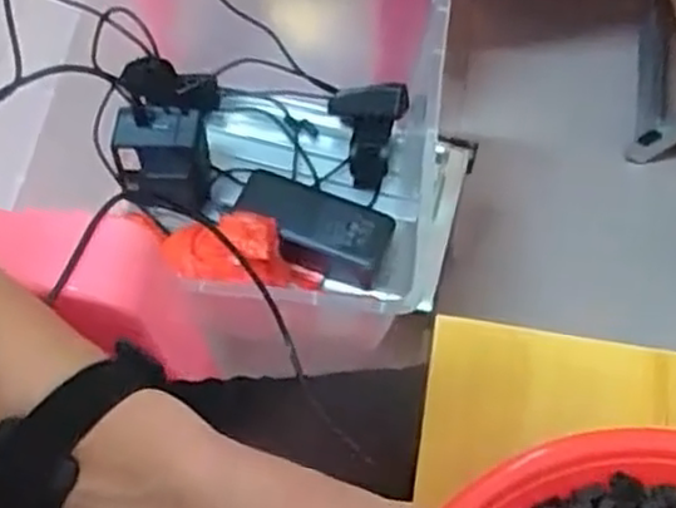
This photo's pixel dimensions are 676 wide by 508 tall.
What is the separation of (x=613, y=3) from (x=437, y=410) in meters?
1.114

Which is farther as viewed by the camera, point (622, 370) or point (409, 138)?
point (409, 138)

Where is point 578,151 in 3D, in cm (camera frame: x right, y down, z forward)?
(30.7, -13.1, 108.8)

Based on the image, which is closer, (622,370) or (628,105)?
(622,370)

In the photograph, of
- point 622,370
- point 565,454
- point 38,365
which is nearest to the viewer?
point 38,365

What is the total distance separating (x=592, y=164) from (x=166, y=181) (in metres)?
0.594

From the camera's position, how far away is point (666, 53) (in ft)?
4.625

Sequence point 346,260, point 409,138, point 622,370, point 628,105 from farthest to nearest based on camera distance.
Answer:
1. point 628,105
2. point 409,138
3. point 346,260
4. point 622,370

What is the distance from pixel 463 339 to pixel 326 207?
335 mm

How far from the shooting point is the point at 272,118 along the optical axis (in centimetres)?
82.3

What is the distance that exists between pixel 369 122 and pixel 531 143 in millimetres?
371

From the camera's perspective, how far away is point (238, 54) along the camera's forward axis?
791 mm

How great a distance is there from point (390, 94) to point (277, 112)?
0.370 feet

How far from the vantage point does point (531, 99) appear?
109.2cm

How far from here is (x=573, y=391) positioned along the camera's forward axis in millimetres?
397

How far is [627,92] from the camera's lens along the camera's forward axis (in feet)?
3.454

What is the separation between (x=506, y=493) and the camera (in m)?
0.343

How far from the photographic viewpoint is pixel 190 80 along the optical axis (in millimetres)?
815

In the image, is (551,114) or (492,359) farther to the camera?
(551,114)

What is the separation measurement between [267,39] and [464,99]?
15.99 inches

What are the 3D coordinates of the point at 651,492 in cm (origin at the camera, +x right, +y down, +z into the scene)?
(13.1, 10.0, 35.6)

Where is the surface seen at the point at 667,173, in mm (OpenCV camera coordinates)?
(413, -100, 1064)

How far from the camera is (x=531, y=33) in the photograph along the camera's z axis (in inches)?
53.62
